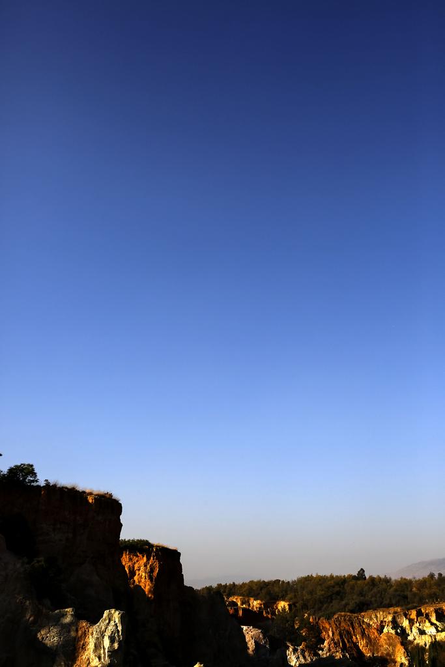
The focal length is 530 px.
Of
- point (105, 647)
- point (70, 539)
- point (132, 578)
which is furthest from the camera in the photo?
point (132, 578)

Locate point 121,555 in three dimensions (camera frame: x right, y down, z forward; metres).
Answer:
(-7.59, 16.73, 40.12)

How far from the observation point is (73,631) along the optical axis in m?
21.6

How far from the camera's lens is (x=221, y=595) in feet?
167

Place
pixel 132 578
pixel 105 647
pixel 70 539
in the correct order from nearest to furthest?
pixel 105 647, pixel 70 539, pixel 132 578

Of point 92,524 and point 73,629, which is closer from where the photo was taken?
point 73,629

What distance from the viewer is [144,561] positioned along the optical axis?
39.8 m

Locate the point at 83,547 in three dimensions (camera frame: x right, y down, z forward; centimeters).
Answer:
(-768, 1184, 2952)

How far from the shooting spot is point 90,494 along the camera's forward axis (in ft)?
105

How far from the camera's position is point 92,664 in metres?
20.7

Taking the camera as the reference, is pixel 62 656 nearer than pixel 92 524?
Yes

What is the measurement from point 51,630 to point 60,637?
473mm

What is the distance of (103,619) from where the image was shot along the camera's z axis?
71.2 feet

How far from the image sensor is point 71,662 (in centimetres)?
2094

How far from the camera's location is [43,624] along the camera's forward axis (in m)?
21.5

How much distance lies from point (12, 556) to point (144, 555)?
18015 millimetres

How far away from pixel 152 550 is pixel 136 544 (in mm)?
1870

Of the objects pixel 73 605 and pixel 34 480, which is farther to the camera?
pixel 34 480

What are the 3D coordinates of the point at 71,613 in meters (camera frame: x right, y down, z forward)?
(-6.29, 11.64, 22.20)

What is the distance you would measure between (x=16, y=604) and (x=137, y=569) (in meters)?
19.1

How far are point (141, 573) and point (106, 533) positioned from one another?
9722 millimetres

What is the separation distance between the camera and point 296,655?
76250 mm

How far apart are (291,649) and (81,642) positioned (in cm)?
6752
